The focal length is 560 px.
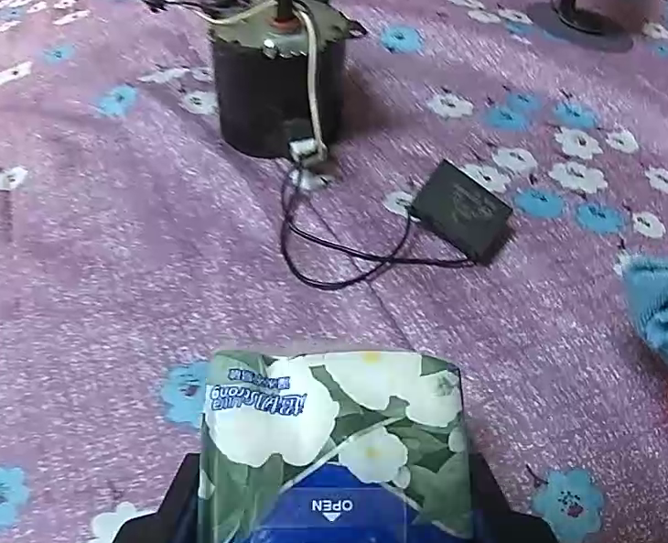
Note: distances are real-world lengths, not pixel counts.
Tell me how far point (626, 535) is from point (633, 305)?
0.217 ft

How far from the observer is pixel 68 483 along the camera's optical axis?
0.14 meters

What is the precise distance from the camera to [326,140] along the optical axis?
240mm

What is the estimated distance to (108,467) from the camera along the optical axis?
14.6 cm

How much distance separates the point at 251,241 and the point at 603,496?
14.7 cm

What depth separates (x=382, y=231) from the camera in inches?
8.27

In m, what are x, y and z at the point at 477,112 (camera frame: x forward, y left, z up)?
(0.267, -0.071, 0.080)

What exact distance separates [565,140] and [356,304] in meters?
0.15

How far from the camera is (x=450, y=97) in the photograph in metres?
0.27

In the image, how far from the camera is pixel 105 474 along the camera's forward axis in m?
0.14

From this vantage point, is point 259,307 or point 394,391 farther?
point 259,307

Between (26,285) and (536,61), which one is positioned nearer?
(26,285)

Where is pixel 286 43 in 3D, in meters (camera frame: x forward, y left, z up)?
(0.206, 0.018, 0.089)

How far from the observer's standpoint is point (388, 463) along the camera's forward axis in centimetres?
9.9

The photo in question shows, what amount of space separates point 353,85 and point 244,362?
20.0cm

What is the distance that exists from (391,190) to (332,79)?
2.04 inches

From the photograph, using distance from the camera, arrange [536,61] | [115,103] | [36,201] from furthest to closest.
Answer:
1. [536,61]
2. [115,103]
3. [36,201]

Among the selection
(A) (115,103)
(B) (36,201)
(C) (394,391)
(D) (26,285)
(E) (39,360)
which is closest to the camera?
(C) (394,391)

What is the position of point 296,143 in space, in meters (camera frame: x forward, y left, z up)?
(0.221, 0.015, 0.051)

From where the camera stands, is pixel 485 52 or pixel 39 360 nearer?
pixel 39 360

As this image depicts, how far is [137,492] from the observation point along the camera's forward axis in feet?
0.47

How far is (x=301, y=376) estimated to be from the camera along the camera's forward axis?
11.2 centimetres

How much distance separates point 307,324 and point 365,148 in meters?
0.10
